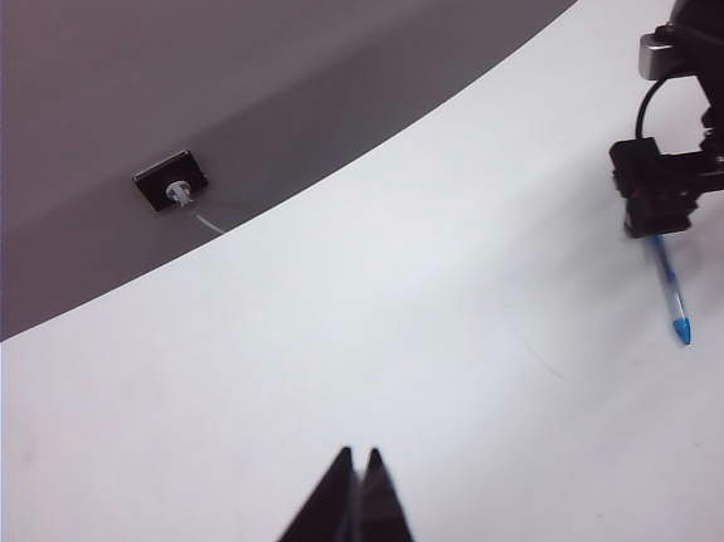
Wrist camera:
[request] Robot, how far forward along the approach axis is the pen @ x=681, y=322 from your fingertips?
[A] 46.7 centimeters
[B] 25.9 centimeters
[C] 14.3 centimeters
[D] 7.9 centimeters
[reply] B
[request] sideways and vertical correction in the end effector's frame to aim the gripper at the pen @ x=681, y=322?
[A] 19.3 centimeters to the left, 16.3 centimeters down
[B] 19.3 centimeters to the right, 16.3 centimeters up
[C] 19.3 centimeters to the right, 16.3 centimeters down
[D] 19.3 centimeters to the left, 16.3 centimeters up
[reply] C
